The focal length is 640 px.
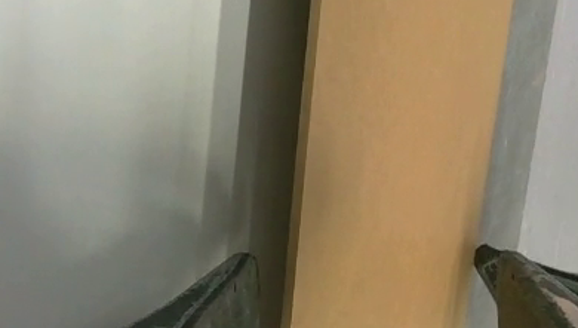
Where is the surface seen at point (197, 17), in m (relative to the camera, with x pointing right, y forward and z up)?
(-0.019, 0.145, 0.032)

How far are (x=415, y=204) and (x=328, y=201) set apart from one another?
98 mm

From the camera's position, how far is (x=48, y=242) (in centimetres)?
12.2

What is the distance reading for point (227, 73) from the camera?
0.158 meters

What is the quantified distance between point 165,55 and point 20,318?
5.8cm

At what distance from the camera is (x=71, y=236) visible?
126 mm

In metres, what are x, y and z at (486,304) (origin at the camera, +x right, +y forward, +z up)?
(0.166, 0.518, -0.118)

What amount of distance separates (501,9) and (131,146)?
29.4cm

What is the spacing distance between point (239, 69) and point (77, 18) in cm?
5.1

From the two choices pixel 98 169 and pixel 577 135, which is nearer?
pixel 98 169

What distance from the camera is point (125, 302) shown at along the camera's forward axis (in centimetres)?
14.1

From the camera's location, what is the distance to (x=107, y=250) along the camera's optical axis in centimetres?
13.5

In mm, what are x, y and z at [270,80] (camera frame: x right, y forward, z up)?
(-4, 175, 22)

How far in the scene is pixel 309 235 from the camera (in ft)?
0.549

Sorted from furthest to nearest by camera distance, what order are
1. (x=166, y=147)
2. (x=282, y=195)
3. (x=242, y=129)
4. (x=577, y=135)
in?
(x=577, y=135) > (x=282, y=195) > (x=242, y=129) > (x=166, y=147)

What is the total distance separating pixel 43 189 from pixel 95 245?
0.057 ft

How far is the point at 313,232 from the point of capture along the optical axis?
170 mm

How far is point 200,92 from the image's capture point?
15.2cm

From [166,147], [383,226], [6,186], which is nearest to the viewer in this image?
[6,186]

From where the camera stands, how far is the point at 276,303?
195 millimetres

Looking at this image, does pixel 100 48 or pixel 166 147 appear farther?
pixel 166 147

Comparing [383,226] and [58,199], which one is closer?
[58,199]

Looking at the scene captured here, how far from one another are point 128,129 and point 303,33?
0.230 feet
